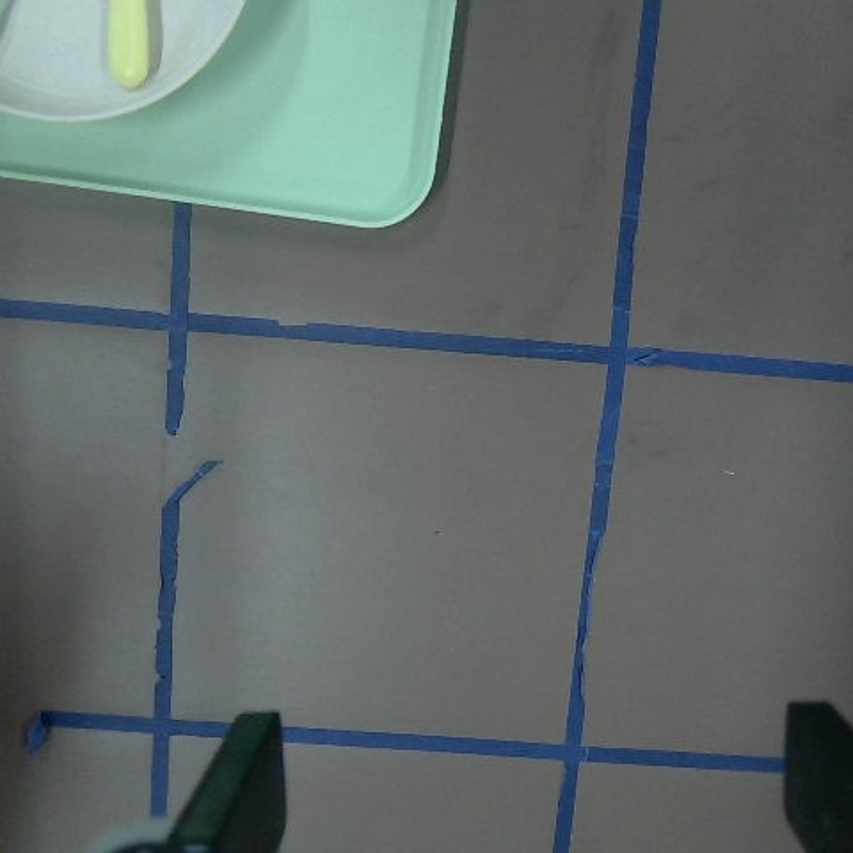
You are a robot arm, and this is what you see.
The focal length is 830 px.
Please tell me the depth of the tray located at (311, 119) as seen from the camera. I'd estimate 17.5 inches.
How far must the arm move sideways so the gripper is aligned with the plate located at (43, 66)? 9.5 inches left.
The plate located at (43, 66): still ahead of the fingertips after they advance 6.4 inches in the direction they face? yes
Is the tray right of the gripper or left of it? Left, judging by the image.
End effector frame, image vertical: up or down toward the plate located at (43, 66)? Needs to go up.
